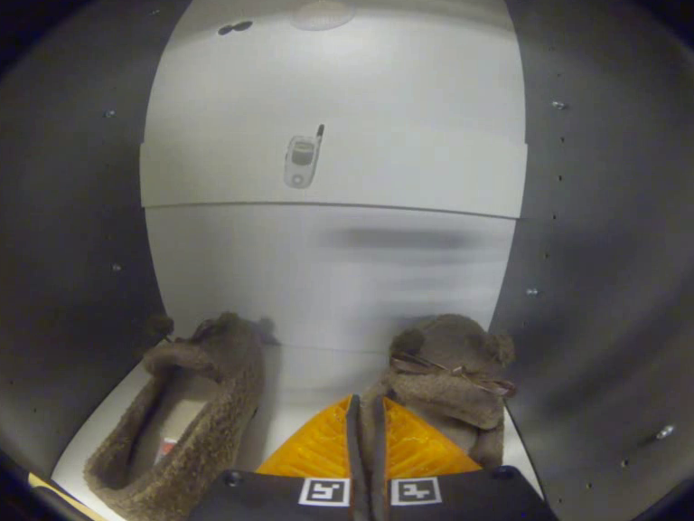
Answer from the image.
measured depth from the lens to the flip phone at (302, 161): 0.218 m.
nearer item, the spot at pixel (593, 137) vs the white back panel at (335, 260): The spot at pixel (593, 137).
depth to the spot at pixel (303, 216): 0.234 m.
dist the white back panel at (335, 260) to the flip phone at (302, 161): 0.096 m.
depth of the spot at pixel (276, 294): 0.264 m.
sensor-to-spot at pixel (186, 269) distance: 0.267 m.
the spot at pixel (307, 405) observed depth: 0.193 m.
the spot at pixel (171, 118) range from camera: 0.210 m.
